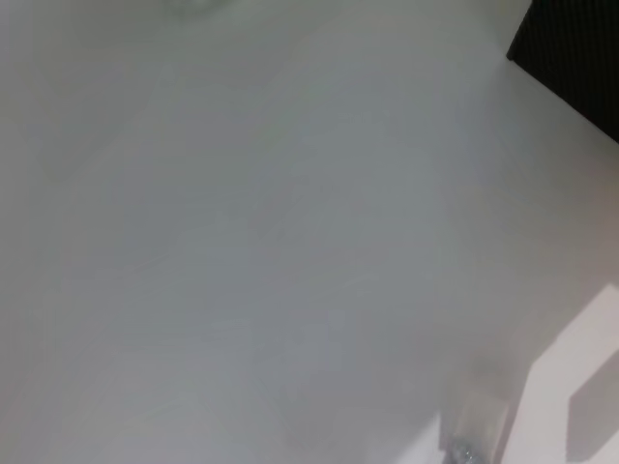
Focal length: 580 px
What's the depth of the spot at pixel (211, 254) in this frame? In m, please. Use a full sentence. Seen from the camera, the spot at pixel (211, 254) lies at a depth of 0.224 m.
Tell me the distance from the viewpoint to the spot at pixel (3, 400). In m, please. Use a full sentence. Measured from the camera, the spot at pixel (3, 400) is 0.220 m away.
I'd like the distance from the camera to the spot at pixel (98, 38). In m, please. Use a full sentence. The camera sees the spot at pixel (98, 38) at a depth of 0.244 m.
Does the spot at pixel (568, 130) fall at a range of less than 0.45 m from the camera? Yes.
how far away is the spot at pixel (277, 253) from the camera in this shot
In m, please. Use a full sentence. In camera coordinates, the spot at pixel (277, 253) has a depth of 0.222 m.
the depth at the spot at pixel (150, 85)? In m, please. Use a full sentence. Looking through the camera, the spot at pixel (150, 85) is about 0.238 m away.
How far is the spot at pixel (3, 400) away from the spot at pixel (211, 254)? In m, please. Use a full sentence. The actual distance between the spot at pixel (3, 400) and the spot at pixel (211, 254) is close to 0.094 m.
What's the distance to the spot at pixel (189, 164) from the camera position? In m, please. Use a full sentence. From the lens, the spot at pixel (189, 164) is about 0.231 m away.
